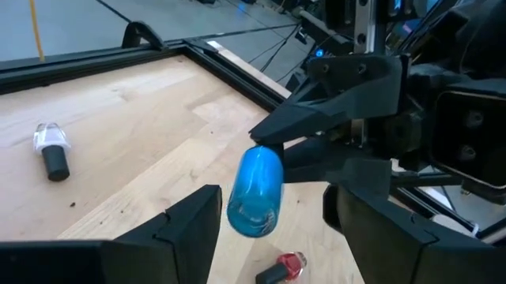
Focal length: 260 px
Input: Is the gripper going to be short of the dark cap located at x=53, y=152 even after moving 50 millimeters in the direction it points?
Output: Yes.
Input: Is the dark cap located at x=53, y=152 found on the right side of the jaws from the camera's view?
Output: No.
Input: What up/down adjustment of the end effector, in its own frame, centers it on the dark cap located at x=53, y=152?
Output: Down by 28 millimeters.
